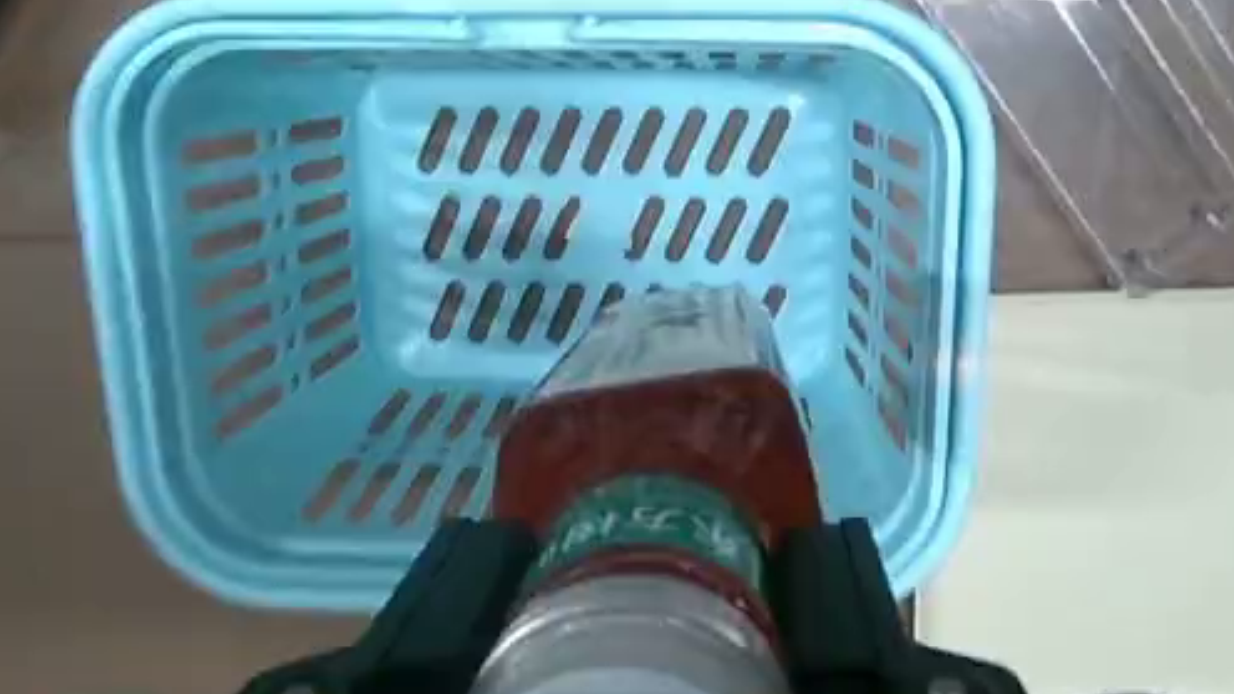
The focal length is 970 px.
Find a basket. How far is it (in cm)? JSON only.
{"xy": [364, 205], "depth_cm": 50.7}
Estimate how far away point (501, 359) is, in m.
0.53
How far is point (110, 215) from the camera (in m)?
0.34
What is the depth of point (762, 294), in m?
0.52
